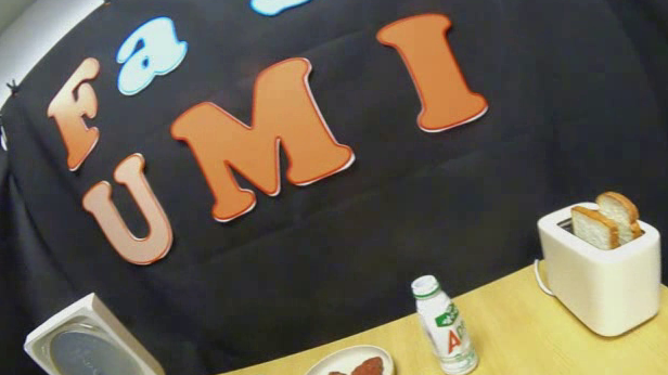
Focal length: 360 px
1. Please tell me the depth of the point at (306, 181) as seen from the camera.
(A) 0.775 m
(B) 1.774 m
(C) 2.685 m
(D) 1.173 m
A
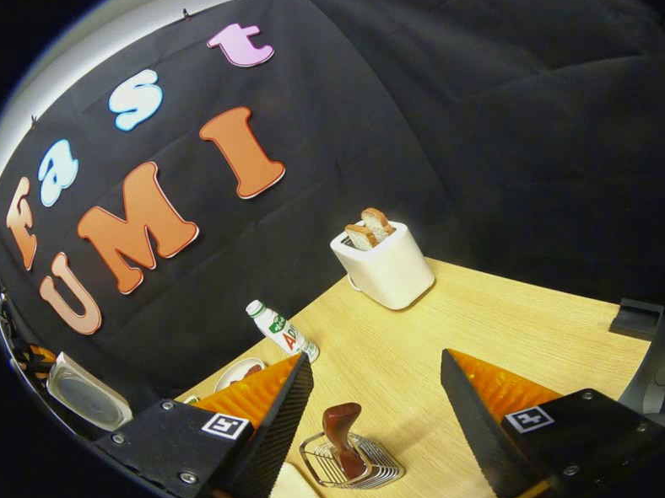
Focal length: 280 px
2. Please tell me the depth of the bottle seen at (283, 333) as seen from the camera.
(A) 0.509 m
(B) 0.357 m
A
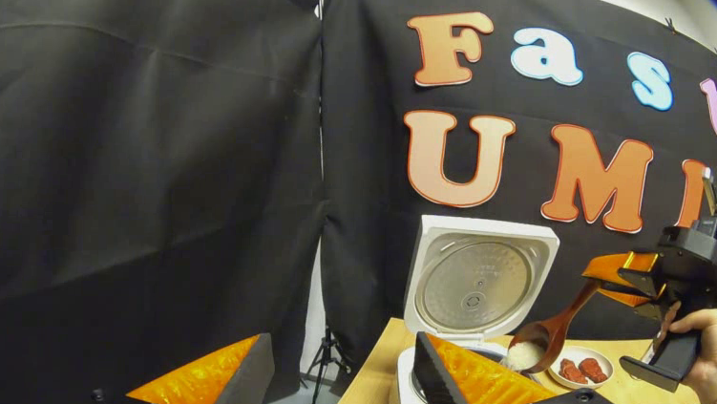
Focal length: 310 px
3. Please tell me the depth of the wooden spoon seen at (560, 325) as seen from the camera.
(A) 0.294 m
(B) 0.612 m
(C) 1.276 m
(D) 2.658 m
A
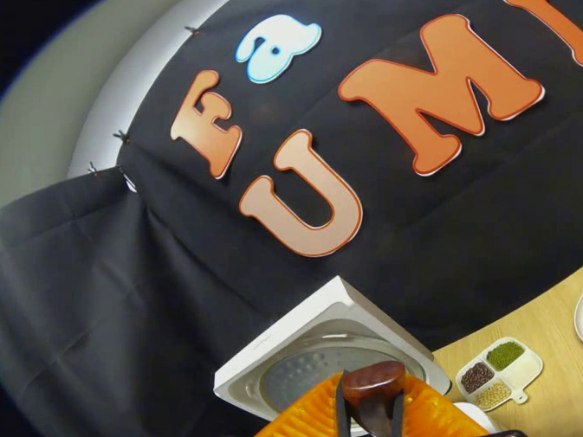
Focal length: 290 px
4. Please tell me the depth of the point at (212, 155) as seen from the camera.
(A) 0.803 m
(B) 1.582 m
A
